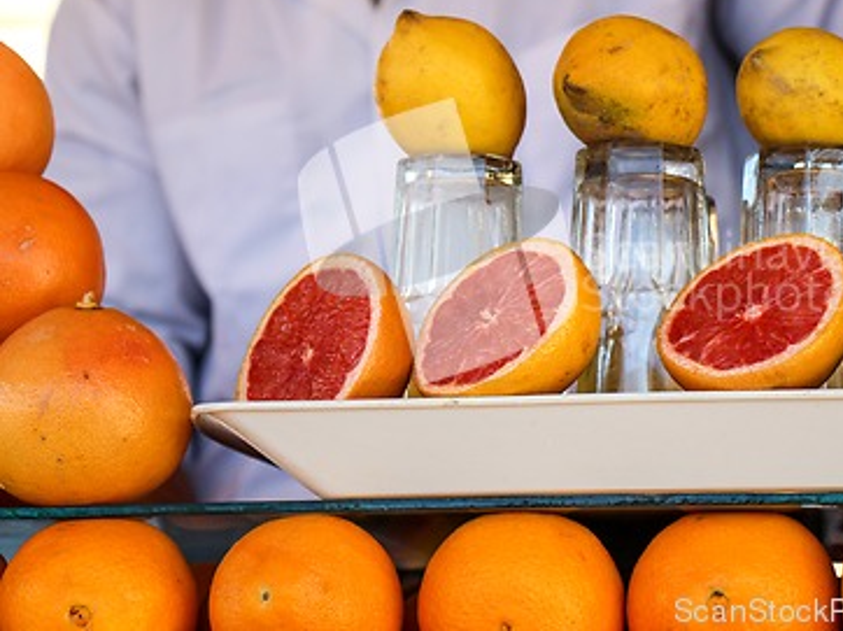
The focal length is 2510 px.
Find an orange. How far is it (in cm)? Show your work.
Location: (520, 578)
Edges: (422, 578), (620, 578)
Size in the image = 620 - 422 = 198 px
Physical size ~ 8.1 cm
Depth = focal length * physical size / size in the image = 2510 * 8.1 / 198 = 102.7 cm
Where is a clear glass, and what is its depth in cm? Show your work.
Location: (639, 250)
Edges: (627, 390), (646, 145)
Size in the image = sqrt((646 - 627)**2 + (390 - 145)**2) = 246 px
Physical size ~ 11.5 cm
Depth = focal length * physical size / size in the image = 2510 * 11.5 / 246 = 117.3 cm
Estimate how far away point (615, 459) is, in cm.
102.9
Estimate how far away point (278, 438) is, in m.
1.050
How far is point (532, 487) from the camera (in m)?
1.040
